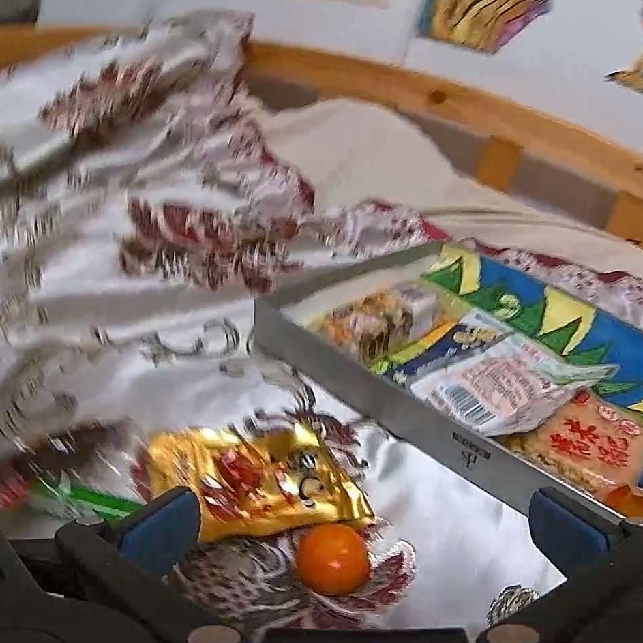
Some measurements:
**Question:** What's the spatial distance between the grey snack box near x=504, y=475 and the small orange fruit near x=330, y=558?
a) 10.1 centimetres
b) 1.4 centimetres
c) 5.2 centimetres
d) 2.7 centimetres
**Answer:** a

**Question:** If you measured from the camera, would the grey snack box near x=504, y=475 or the small orange fruit near x=330, y=558 be closer?
a) the grey snack box
b) the small orange fruit
**Answer:** b

**Question:** I'm wondering whether the small orange fruit near x=330, y=558 is less wide than 6 centimetres.
a) No
b) Yes
**Answer:** b

**Question:** Estimate the camera's range to the gold packet near x=277, y=481.
a) 14.3 centimetres
b) 24.2 centimetres
c) 8.5 centimetres
d) 5.0 centimetres
**Answer:** b

